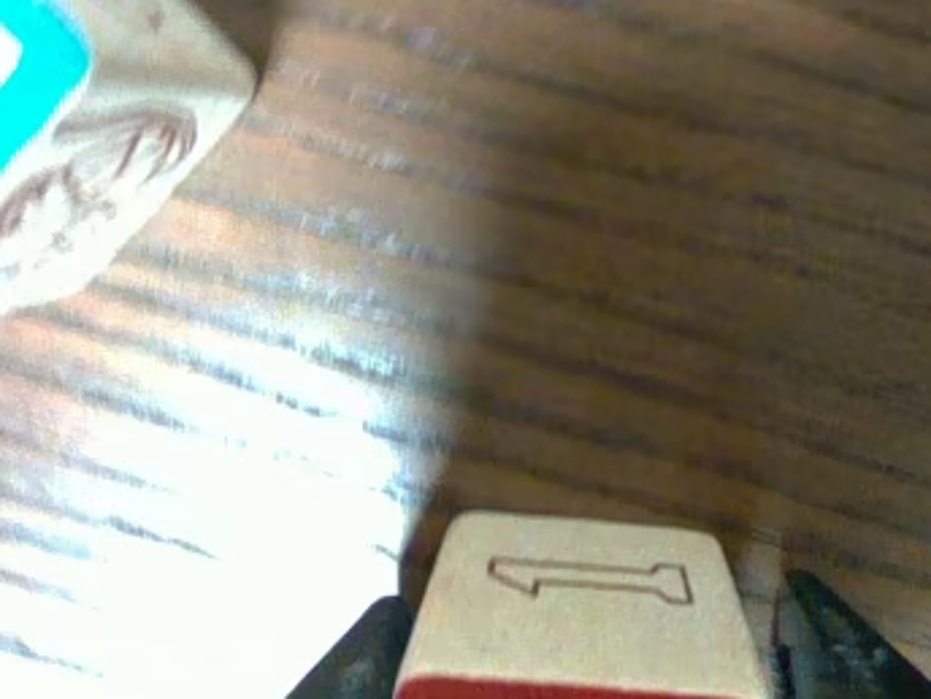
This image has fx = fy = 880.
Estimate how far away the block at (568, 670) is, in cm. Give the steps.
True span ~ 2.9 cm
Opposite edges: (401, 670), (759, 670)
Apparent span = 759 - 401 = 358 px
Distance = focal length * true span / apparent span = 880 * 2.9 / 358 = 7.1 cm
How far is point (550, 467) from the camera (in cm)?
9.5
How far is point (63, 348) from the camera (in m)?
0.09
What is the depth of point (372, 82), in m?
0.09
